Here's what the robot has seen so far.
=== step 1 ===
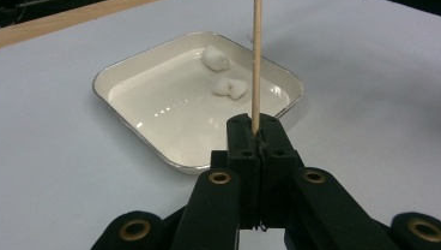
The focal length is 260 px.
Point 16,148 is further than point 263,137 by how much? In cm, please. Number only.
11.6
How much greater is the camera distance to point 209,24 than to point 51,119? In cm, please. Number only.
12.8
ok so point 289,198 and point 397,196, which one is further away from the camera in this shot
point 397,196
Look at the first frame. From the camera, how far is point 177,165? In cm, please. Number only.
17.6
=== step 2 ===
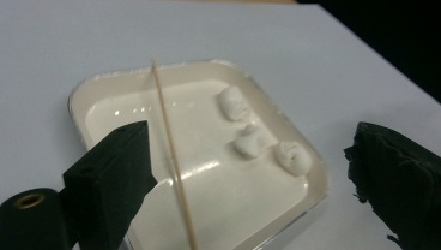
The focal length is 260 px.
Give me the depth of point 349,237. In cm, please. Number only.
18.6
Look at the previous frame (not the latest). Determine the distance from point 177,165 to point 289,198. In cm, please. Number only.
11.1
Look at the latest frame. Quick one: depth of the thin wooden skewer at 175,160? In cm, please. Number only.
17.9
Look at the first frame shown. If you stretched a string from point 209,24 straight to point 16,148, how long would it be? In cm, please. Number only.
25.8
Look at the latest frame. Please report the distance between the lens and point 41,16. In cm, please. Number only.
23.4
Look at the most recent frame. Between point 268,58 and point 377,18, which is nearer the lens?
point 268,58
